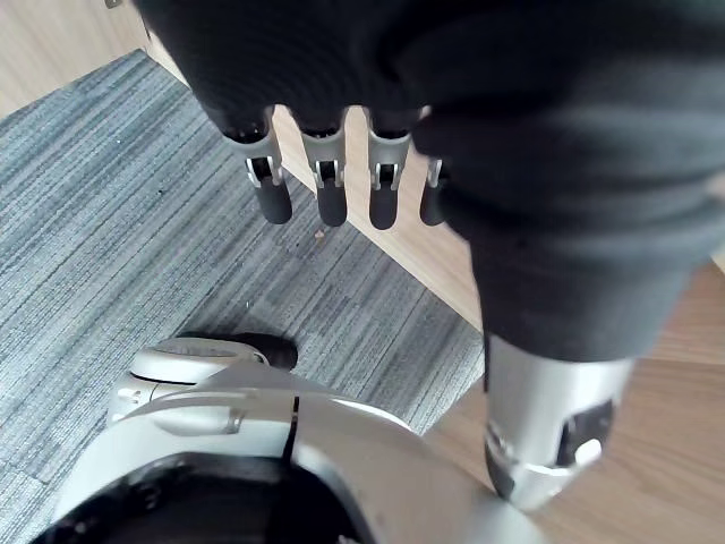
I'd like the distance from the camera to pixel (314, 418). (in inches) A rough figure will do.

3

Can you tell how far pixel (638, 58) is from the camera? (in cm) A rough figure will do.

3

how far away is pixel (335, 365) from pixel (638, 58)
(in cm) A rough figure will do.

61

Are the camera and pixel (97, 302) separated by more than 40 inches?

No

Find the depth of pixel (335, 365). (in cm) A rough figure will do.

61

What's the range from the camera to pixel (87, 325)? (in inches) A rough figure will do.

20

